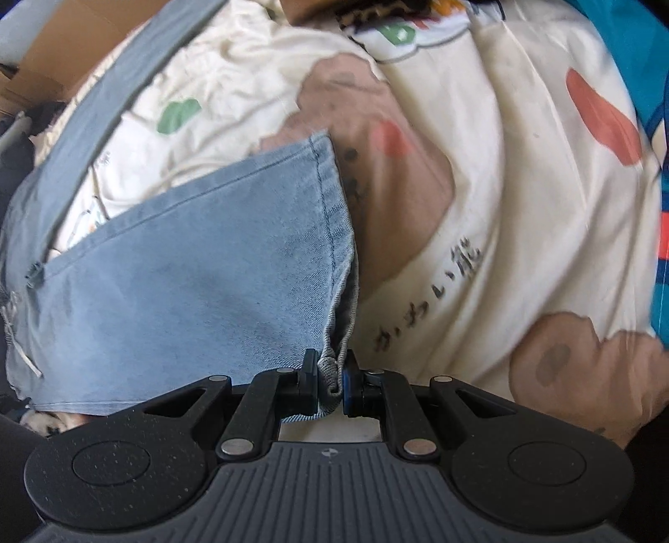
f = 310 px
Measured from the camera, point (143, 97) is 34.0 cm away.
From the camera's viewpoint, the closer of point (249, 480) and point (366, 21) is point (249, 480).
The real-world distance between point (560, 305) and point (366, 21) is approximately 30.2 cm.
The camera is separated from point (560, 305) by 17.9 cm.
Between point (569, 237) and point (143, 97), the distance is 54.1 cm.
